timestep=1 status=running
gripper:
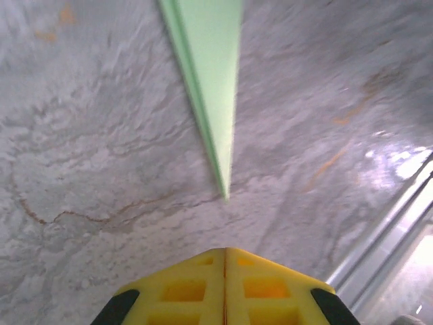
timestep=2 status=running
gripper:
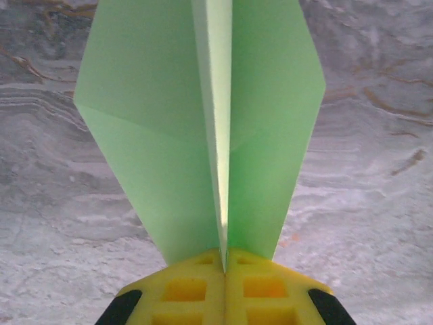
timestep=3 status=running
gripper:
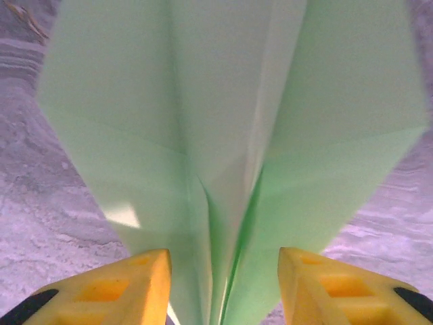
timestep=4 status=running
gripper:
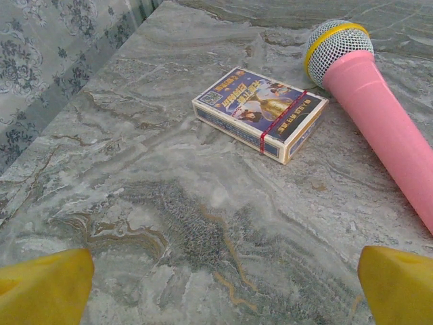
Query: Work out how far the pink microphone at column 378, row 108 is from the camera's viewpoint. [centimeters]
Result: approximately 16.9 cm
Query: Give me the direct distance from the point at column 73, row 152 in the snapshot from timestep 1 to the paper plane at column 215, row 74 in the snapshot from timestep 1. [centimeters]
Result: approximately 5.4 cm
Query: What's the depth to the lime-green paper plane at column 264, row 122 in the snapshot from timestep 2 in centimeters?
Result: approximately 7.0 cm
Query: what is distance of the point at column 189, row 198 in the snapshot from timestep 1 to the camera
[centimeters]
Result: approximately 10.2 cm
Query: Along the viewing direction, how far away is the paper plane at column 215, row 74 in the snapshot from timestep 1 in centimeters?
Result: approximately 9.7 cm
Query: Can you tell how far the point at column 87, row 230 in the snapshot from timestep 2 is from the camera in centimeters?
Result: approximately 12.7 cm
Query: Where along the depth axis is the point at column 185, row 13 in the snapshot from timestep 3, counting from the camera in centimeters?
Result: approximately 9.5 cm
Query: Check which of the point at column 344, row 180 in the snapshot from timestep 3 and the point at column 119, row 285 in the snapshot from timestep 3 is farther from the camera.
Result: the point at column 344, row 180 in the snapshot from timestep 3
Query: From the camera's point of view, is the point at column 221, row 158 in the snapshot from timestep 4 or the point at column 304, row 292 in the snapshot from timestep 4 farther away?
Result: the point at column 221, row 158 in the snapshot from timestep 4
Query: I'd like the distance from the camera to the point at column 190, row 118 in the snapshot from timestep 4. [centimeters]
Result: approximately 23.2 cm
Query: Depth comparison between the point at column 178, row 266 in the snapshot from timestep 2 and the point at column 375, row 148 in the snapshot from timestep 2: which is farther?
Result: the point at column 375, row 148 in the snapshot from timestep 2
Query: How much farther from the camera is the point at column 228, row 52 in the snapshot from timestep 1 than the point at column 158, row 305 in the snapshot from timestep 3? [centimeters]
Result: 2.0 cm
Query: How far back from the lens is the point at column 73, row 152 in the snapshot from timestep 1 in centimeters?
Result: approximately 7.9 cm
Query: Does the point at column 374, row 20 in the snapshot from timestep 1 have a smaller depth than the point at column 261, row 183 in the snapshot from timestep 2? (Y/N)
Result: N
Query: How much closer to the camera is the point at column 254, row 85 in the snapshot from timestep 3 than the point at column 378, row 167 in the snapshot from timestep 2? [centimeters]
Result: 4.6 cm
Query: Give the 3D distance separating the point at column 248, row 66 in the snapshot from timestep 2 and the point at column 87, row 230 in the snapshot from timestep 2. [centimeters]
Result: approximately 10.8 cm
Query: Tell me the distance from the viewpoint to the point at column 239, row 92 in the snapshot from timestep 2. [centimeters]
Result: approximately 6.9 cm
